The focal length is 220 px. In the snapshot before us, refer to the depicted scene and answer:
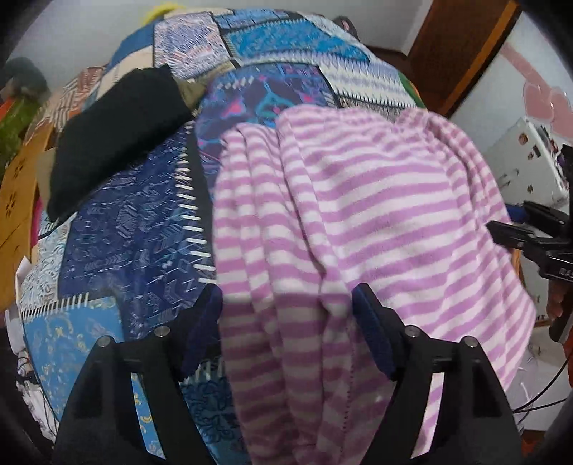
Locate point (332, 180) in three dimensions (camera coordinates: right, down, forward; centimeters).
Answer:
(2.9, -3.2, 13.7)

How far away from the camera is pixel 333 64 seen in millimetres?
288

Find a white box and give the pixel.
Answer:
[530,161]

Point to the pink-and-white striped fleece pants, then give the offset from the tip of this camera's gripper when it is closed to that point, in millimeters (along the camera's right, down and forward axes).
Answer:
(358, 215), offset (43, -44, -3)

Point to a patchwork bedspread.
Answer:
[125, 233]

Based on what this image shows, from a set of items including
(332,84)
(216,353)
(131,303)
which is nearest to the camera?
(216,353)

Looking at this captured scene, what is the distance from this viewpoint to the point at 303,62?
0.268m

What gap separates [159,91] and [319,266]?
0.988ft

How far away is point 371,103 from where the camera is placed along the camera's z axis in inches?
12.08

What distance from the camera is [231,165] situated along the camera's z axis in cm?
15.0

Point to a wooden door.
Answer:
[466,54]

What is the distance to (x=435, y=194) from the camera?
0.425ft

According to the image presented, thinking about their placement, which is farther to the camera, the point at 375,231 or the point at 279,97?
the point at 279,97

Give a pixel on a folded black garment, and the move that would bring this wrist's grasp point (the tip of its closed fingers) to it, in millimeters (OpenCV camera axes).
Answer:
(118,136), offset (-210, -153, 64)

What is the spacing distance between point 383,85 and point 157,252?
1.475 ft

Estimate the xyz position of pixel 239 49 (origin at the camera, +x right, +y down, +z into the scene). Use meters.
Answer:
(-0.106, -0.399, 0.350)

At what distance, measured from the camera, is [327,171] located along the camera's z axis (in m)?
0.139

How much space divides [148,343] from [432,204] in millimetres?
174

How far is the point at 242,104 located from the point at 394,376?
0.875 ft

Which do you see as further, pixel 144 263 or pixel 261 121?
pixel 261 121

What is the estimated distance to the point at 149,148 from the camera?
217mm

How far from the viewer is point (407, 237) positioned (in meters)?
0.116
